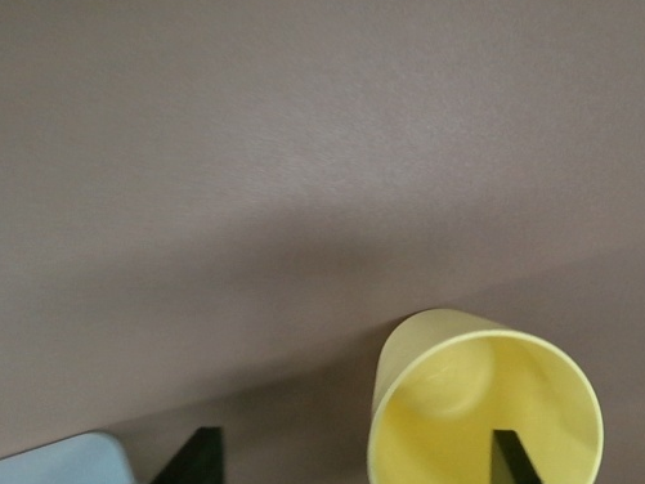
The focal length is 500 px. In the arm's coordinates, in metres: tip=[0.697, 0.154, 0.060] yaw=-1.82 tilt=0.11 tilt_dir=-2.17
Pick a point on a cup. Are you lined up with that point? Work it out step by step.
Cup: at (461, 376)
Spot straight below the gripper: (352, 362)
Offset right in the image ≈ 0.052 m
Offset up in the image ≈ -0.006 m
Image right, in the arm's axes = (cos(yaw), sin(yaw)) = (cos(-1.82), sin(-1.82)) = (-0.247, -0.969)
Image up, in the arm's axes = (-sin(yaw), cos(yaw)) = (0.969, -0.247)
Move = offset right × image right + offset up × image up = 0.052 × (-0.247, -0.969) + (-0.006) × (0.969, -0.247) = (-0.019, -0.049) m
Goal = tip + move = (0.697, 0.154) + (-0.019, -0.049) = (0.678, 0.105) m
Length of the move = √((-0.019)² + (-0.049)²) = 0.053 m
Lined up (within 0.02 m)? 0.053 ≥ 0.02, so no
